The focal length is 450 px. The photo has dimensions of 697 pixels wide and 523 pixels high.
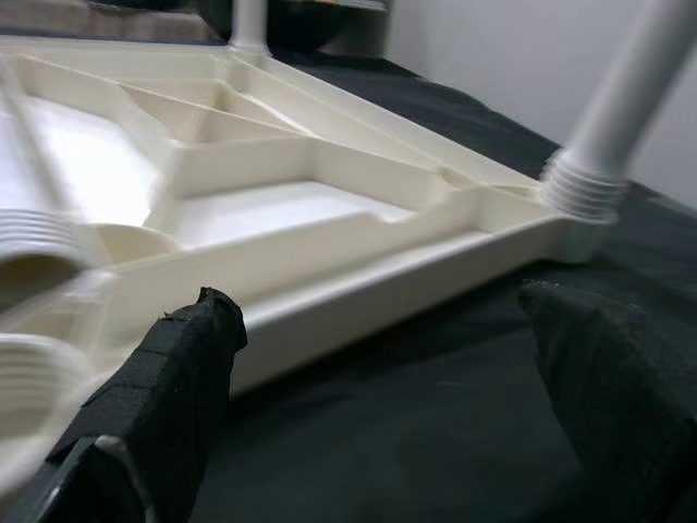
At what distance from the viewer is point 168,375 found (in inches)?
2.64

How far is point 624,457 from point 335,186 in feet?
0.972

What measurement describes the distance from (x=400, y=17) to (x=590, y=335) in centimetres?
104.4

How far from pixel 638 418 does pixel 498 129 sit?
0.626 meters

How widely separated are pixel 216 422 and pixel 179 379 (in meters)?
0.020

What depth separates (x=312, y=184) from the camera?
34.0 cm

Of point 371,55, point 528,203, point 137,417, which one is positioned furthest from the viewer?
point 371,55

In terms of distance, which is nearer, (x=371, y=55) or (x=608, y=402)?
(x=608, y=402)

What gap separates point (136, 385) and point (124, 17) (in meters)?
1.125

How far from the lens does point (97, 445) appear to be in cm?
5.7

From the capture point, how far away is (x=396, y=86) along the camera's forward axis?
2.601ft

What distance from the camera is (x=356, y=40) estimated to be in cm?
94.0

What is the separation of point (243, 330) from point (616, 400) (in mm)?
77

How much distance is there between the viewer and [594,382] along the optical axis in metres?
0.078

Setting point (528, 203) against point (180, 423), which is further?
point (528, 203)

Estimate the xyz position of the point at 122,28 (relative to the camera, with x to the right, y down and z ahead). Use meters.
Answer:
(-0.488, -0.499, 0.946)

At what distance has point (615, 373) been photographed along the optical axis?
2.85 inches

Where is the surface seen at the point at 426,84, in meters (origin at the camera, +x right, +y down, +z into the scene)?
(0.150, -0.351, 0.878)

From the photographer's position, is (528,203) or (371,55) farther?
(371,55)

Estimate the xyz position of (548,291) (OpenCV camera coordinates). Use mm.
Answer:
(43, 7, 97)

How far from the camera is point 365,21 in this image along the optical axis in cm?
92.9

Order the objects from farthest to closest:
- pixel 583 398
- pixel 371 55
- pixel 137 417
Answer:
pixel 371 55, pixel 583 398, pixel 137 417

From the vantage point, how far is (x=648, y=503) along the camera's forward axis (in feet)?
0.208
